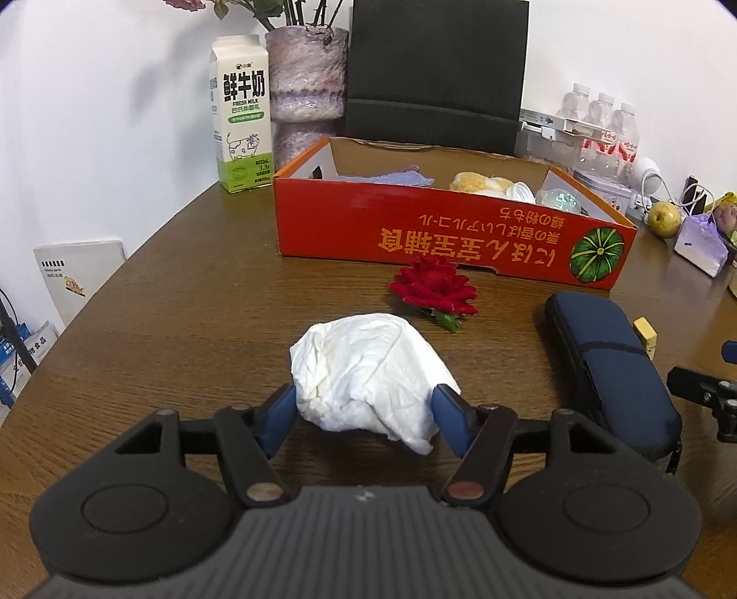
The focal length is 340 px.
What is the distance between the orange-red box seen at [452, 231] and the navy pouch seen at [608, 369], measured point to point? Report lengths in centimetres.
15.5
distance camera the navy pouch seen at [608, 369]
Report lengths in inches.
6.1
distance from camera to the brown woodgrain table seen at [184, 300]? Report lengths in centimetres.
23.5
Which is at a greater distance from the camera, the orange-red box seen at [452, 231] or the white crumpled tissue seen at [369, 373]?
orange-red box
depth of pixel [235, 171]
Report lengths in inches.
16.5
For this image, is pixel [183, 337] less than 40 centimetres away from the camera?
Yes.
